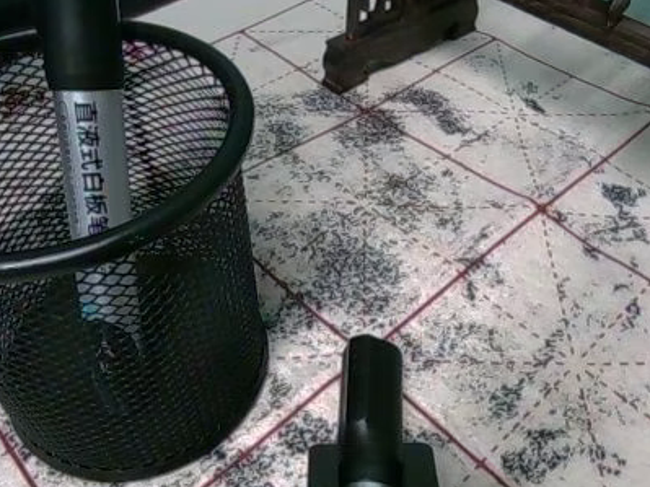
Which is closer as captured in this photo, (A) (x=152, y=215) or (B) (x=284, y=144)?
(A) (x=152, y=215)

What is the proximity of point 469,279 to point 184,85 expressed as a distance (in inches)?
4.88

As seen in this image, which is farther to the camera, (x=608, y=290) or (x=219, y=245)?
(x=608, y=290)

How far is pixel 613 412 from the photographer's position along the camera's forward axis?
7.84 inches

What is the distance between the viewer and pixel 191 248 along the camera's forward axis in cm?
14.1

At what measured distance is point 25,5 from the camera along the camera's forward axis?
1.222 ft

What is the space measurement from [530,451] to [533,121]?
6.71 inches

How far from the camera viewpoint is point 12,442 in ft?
0.637

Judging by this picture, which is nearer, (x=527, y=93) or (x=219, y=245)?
(x=219, y=245)

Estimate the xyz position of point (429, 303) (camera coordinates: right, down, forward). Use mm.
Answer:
(37, 22, 229)

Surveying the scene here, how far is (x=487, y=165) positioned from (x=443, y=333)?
95 millimetres

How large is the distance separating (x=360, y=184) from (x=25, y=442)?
15.8 cm

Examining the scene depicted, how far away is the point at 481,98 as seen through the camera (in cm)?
31.8

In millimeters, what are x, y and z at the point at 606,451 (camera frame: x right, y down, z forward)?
(86, 63, 190)

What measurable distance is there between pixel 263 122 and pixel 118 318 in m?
0.183

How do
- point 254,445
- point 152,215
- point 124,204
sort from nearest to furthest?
point 152,215
point 124,204
point 254,445

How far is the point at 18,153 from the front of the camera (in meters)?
0.195

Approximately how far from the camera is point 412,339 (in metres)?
0.219

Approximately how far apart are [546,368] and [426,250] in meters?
0.064

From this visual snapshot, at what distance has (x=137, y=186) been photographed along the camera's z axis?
21.2 cm

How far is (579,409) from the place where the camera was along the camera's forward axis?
20.0 centimetres

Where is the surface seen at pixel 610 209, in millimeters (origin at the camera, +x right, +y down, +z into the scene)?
(118, -14, 262)

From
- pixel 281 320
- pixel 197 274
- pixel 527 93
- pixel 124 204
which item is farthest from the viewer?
pixel 527 93
